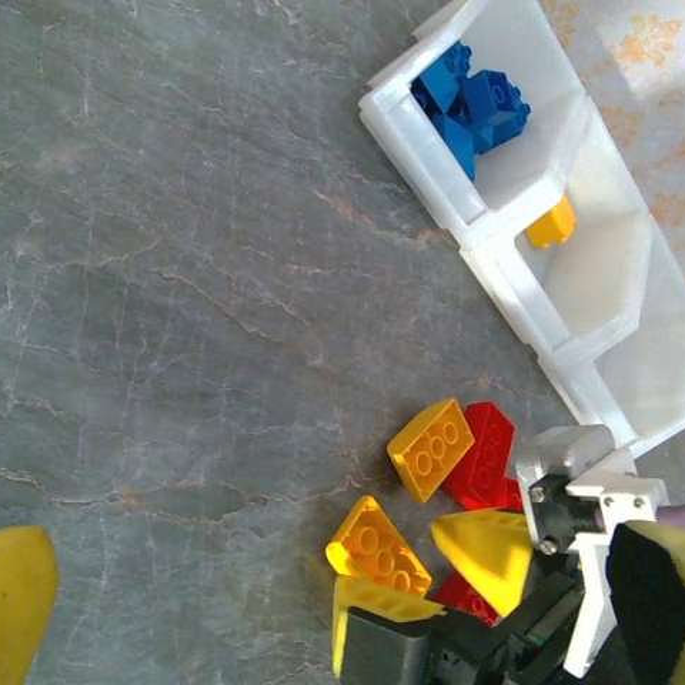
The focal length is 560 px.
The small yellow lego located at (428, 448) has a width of 3.7 cm.
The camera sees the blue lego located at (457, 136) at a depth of 38.3 cm.
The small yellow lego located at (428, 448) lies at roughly 32.1 cm from the camera.
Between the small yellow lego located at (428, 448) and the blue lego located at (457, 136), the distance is 21.4 cm.
